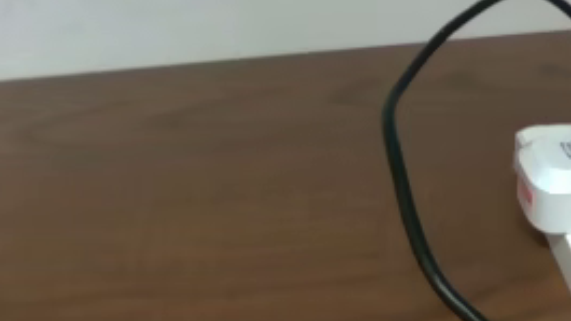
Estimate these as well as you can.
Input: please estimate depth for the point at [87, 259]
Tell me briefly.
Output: 16.0 inches.
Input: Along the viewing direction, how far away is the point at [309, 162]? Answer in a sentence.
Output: That's 18.1 inches.
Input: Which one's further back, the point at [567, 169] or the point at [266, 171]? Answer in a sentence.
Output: The point at [266, 171] is deeper.
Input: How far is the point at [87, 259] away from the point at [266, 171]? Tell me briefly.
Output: Looks like 4.8 inches.
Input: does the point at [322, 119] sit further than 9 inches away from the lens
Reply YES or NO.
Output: YES.
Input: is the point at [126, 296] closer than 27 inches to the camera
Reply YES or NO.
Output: YES.
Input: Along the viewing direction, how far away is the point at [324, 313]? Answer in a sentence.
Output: Its depth is about 13.4 inches.
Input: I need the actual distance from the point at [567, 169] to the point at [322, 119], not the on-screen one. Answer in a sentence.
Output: I get 8.3 inches.
